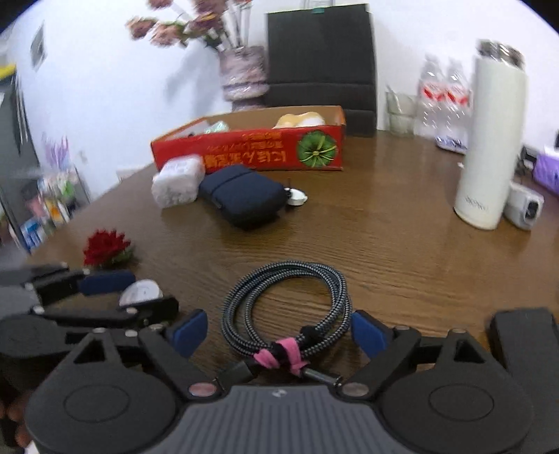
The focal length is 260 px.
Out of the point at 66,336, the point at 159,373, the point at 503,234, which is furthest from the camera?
the point at 503,234

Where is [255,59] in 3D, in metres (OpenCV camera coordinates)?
(-0.063, -0.466, 0.501)

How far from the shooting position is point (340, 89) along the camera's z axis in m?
0.470

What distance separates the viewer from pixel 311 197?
299 mm

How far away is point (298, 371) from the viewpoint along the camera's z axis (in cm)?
12.2

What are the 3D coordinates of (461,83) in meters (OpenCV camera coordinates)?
(0.412, -0.386, 0.391)

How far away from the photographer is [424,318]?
15.7 cm

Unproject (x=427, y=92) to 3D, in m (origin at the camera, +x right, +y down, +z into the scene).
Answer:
(0.329, -0.359, 0.433)

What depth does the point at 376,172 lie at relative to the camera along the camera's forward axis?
0.350m

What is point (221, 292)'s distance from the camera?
0.645 feet

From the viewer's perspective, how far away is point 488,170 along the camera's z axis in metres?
0.188

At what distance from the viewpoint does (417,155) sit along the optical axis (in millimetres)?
410

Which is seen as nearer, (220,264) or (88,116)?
(220,264)

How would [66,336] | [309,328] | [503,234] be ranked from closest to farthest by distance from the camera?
1. [66,336]
2. [309,328]
3. [503,234]

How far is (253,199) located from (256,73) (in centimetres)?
47.9

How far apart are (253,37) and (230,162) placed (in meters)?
0.467

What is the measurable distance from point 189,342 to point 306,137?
12.13 inches

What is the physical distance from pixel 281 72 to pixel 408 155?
341mm

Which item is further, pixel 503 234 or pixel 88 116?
pixel 88 116

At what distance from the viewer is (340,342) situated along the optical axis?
0.150 m

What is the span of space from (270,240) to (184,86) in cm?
78.4

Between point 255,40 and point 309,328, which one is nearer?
point 309,328

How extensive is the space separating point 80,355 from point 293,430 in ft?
0.229
